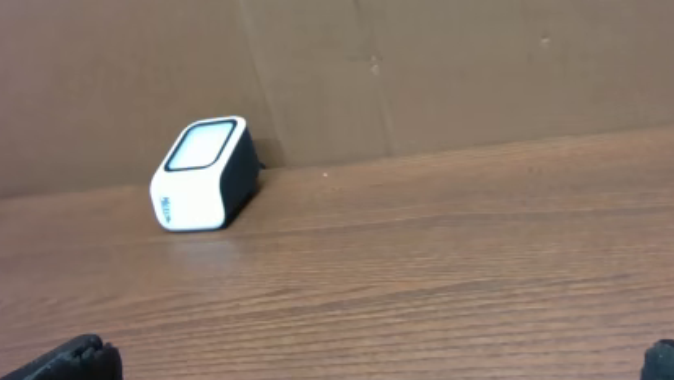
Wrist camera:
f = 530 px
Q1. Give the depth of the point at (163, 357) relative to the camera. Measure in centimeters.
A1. 42.3 cm

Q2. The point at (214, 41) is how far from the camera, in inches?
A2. 26.0 in

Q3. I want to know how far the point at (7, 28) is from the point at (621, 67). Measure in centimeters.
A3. 78.8 cm

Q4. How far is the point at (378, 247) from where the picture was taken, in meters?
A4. 0.479 m

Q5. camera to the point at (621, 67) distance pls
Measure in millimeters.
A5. 526 mm

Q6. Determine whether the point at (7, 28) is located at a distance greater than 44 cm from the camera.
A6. yes

